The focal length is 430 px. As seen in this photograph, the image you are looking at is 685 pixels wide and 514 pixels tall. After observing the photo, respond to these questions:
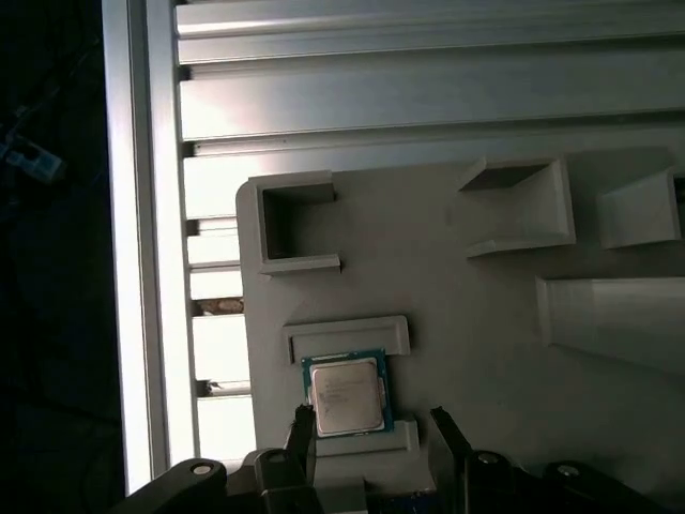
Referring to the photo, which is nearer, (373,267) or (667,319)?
(667,319)

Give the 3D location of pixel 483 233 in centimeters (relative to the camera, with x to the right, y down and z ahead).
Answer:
(6.9, -1.5, 20.5)

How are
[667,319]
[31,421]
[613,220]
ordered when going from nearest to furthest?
[667,319]
[613,220]
[31,421]

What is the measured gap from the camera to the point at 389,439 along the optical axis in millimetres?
192

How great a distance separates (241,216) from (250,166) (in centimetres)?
2.7

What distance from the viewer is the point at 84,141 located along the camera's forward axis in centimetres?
105.8

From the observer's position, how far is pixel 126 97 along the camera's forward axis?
21.4 cm

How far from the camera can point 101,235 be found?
105.0 centimetres

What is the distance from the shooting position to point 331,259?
0.550 feet

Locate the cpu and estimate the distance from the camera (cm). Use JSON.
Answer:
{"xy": [345, 393], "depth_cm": 18.9}

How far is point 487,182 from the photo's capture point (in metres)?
0.192

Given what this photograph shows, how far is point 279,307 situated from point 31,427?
3.838 feet

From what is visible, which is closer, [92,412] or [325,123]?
[325,123]

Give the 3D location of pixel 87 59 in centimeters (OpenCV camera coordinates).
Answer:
(-64.4, -52.3, 106.7)

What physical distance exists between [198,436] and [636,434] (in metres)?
0.213

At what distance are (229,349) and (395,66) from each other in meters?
0.166

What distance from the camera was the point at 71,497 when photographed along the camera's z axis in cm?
103.5

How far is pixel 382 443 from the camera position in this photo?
19.2 cm
